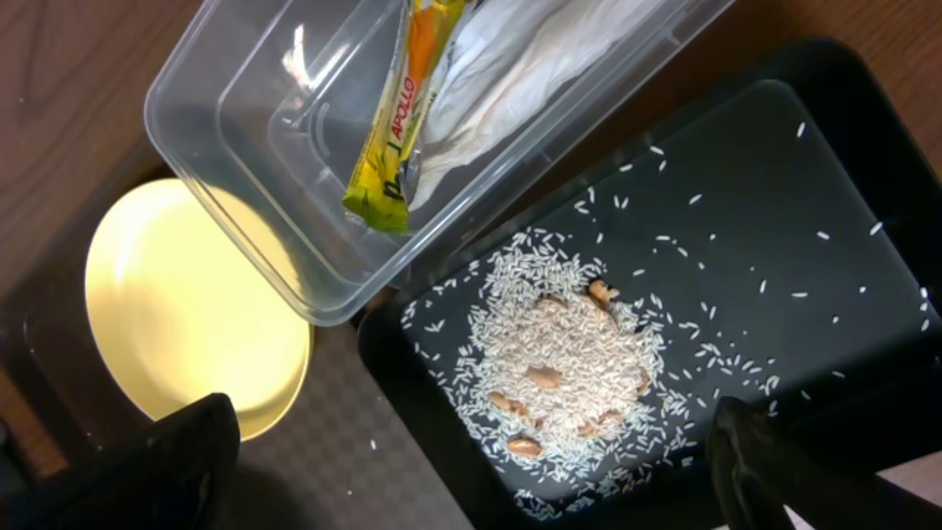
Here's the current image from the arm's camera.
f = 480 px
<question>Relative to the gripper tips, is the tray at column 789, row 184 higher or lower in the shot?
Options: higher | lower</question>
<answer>higher</answer>
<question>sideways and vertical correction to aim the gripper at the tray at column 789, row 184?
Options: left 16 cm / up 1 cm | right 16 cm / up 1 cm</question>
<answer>right 16 cm / up 1 cm</answer>
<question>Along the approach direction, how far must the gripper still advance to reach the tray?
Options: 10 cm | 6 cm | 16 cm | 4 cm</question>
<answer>16 cm</answer>
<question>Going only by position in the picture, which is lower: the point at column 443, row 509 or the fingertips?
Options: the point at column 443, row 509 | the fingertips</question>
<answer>the point at column 443, row 509</answer>
